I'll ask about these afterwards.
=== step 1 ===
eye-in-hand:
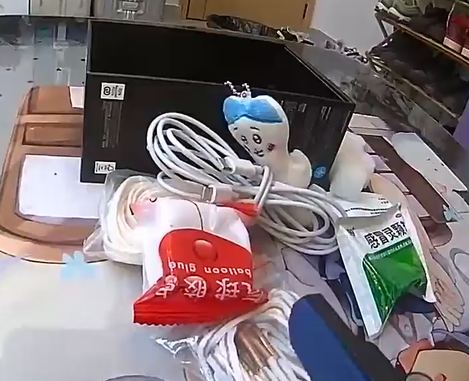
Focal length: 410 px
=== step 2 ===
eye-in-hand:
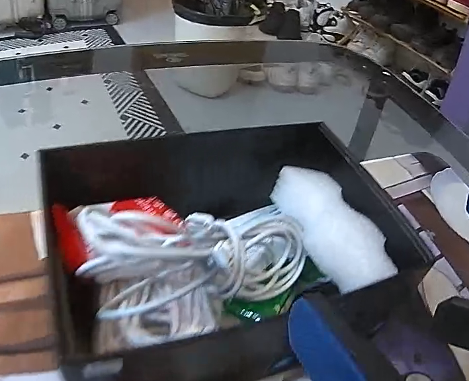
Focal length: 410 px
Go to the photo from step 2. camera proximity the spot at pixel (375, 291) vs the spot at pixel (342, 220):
The spot at pixel (375, 291).
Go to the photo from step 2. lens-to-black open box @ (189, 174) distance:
23.8 cm.
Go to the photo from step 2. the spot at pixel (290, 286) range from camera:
20.7 cm.
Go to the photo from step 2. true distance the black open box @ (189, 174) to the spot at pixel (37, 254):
10.6 cm.
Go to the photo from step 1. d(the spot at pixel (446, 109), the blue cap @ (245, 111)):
155.9 cm.
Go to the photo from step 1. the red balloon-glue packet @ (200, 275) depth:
16.1 cm.
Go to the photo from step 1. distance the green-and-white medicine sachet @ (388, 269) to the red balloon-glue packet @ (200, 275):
11.8 cm.
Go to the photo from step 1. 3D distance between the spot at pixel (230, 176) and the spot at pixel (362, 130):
27.1 cm.
